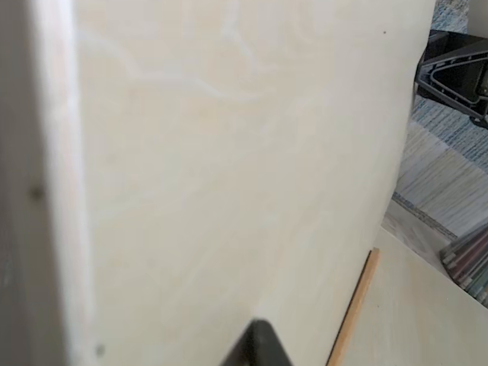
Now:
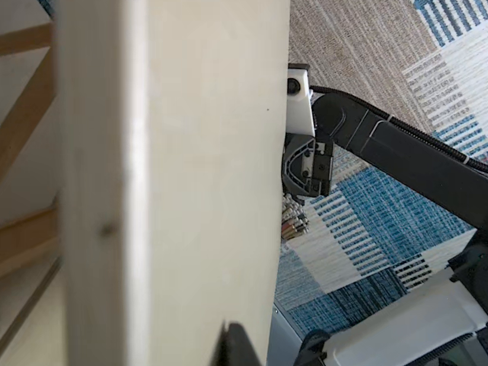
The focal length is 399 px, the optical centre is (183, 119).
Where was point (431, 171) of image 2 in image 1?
moved
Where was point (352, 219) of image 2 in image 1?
out of view
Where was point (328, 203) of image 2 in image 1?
out of view
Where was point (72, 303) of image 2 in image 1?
moved
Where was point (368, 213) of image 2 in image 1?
out of view
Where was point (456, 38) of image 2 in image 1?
out of view
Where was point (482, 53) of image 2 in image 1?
out of view
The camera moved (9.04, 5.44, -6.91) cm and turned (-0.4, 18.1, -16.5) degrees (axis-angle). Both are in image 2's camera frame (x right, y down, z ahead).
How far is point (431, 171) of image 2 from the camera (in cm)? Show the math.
Match in image 1: it moved, so can't triangulate
Estimated depth: about 49.2 cm
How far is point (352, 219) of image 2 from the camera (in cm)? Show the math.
Match in image 1: out of view, so can't triangulate
Estimated depth: about 76.7 cm
